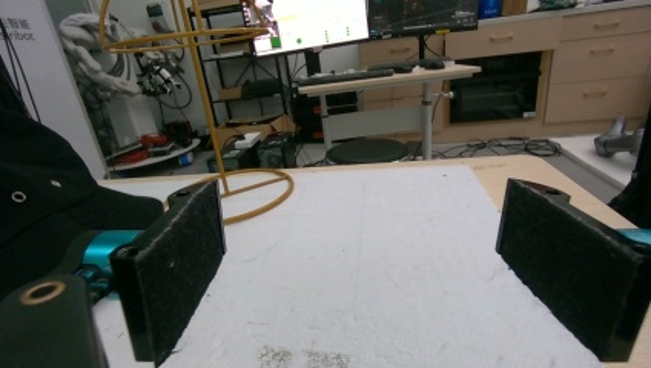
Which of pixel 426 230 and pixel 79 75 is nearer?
pixel 426 230

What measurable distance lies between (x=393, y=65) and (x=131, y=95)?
2.119m

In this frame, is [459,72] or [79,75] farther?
[79,75]

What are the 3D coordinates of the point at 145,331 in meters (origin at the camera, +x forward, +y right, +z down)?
(0.064, -0.035, 0.029)

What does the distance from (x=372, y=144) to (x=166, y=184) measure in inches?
38.33

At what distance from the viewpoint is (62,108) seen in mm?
1963

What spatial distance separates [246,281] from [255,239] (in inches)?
2.35

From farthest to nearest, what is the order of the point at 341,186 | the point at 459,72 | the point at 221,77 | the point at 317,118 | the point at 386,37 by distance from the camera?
the point at 221,77 > the point at 317,118 > the point at 386,37 > the point at 459,72 > the point at 341,186

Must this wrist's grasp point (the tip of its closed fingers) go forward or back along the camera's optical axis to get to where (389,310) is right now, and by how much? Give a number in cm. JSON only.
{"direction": "forward", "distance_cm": 9.0}

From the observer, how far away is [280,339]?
0.192 meters

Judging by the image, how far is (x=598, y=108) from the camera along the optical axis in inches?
92.01

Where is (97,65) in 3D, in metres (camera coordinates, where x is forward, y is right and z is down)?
(2.372, -1.631, -0.849)

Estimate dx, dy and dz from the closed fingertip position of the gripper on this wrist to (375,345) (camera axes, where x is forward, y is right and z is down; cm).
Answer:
(6.8, 1.8, 8.2)

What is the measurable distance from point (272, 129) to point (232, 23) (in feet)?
4.063

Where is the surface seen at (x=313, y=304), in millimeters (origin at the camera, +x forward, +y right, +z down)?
(216, -7, 79)

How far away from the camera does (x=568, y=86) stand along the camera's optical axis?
2.321m

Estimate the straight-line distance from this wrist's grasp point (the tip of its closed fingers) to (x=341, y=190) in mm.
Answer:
268

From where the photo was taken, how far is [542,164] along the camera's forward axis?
43.2 centimetres

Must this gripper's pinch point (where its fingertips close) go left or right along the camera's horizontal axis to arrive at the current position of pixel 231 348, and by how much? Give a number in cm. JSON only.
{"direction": "left", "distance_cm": 6.3}

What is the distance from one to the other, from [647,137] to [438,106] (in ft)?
5.605

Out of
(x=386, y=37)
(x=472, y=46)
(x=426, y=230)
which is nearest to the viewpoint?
(x=426, y=230)

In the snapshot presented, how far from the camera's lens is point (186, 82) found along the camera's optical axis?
325.7 centimetres

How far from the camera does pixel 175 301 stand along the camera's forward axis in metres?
0.072

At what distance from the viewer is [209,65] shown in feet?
10.682

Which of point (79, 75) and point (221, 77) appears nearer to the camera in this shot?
point (79, 75)

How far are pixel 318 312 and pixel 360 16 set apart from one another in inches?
68.36

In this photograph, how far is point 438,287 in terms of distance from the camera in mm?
216
